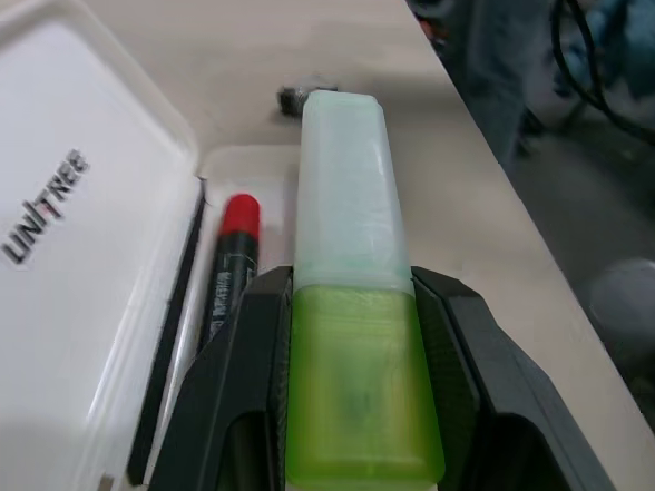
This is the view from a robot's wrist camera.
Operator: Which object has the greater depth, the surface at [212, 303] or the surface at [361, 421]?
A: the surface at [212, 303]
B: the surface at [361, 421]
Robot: A
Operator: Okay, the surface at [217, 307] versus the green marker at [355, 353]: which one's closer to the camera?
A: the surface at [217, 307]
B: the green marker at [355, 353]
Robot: B
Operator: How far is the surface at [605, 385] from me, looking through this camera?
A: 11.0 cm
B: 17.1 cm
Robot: B
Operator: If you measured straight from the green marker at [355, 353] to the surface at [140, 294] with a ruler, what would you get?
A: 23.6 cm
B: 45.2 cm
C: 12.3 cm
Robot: C
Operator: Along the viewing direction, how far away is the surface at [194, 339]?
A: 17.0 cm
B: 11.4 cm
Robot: A
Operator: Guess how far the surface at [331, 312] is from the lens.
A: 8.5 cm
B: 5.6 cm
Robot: A
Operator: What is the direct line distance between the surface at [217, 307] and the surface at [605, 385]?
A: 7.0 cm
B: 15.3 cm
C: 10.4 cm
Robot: B
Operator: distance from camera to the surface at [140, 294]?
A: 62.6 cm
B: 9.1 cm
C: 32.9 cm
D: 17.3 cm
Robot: D
